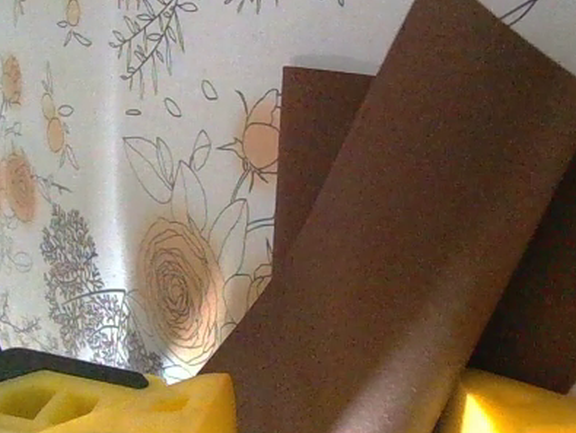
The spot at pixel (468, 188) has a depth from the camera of 74 millimeters.
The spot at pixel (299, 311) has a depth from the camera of 100 millimeters.
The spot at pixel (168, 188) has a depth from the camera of 148 millimeters.
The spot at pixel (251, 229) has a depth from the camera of 126 millimeters.
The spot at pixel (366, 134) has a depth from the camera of 90 millimeters.
